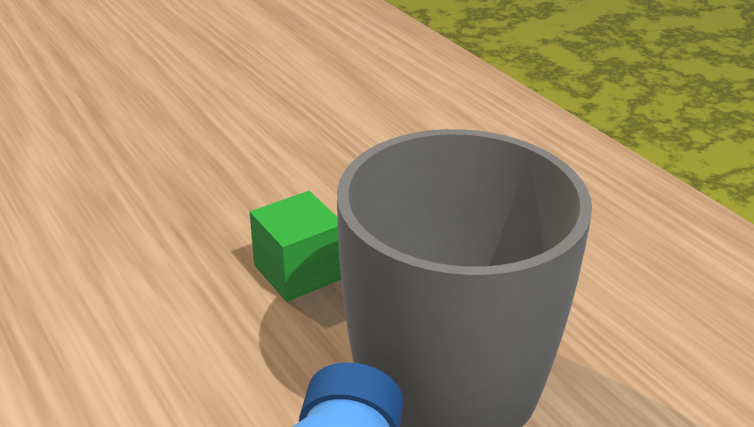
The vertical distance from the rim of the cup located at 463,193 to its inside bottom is 78mm.
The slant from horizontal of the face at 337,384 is 15°.
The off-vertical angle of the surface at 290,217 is 90°.
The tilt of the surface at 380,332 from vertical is 3°.
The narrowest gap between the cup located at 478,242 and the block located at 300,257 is 32mm.
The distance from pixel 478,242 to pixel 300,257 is 70mm.
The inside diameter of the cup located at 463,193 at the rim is 71mm.
